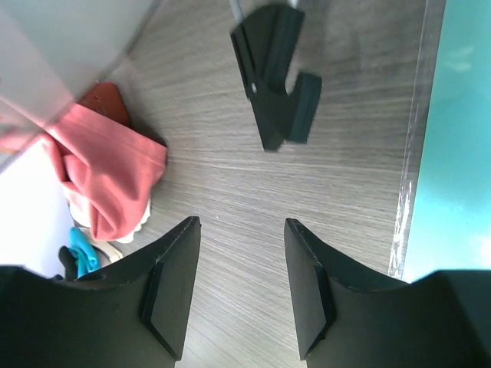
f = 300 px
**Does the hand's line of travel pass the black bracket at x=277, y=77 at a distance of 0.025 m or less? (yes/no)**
No.

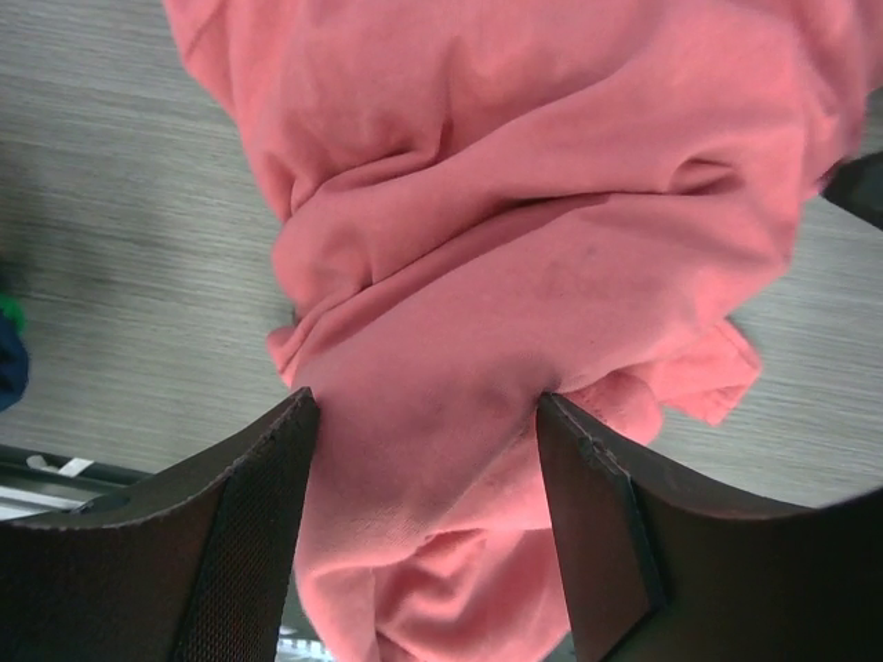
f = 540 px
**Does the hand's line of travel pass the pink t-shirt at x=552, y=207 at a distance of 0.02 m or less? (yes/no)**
No.

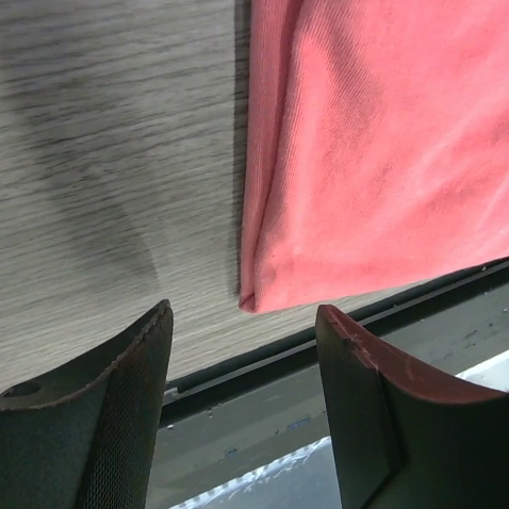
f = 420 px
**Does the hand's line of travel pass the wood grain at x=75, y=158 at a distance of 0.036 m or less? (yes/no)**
No.

